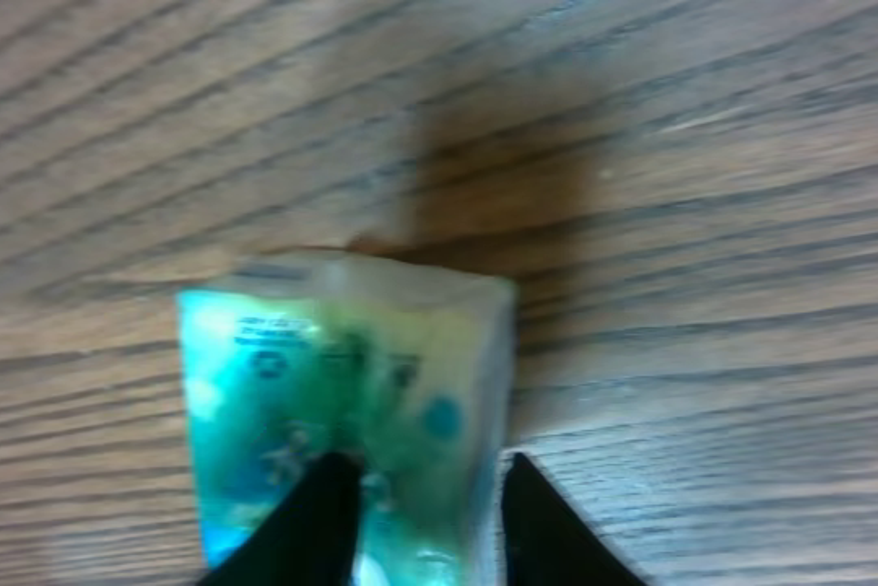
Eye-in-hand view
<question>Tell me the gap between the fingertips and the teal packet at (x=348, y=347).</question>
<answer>3.1 cm</answer>
